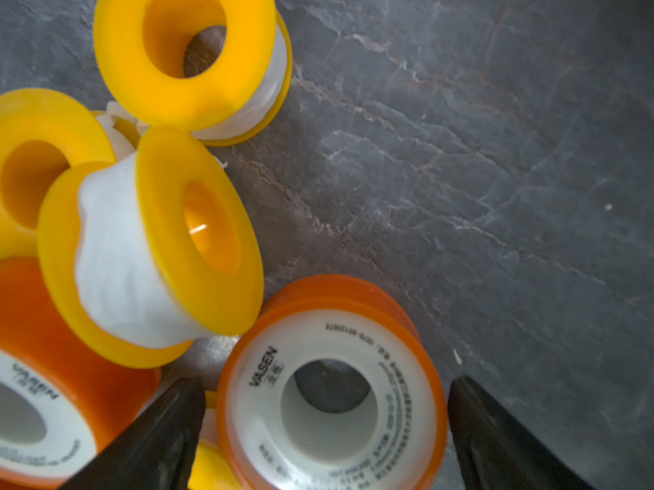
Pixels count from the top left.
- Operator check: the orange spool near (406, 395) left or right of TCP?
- right
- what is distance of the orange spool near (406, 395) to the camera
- 9.2 centimeters
